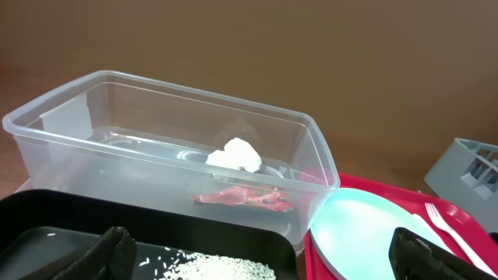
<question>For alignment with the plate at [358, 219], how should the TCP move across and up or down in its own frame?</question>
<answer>Move 13.6 centimeters to the right and 19.0 centimeters down.</answer>
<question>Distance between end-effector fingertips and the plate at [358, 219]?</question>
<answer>Close to 32.6 centimeters.</answer>
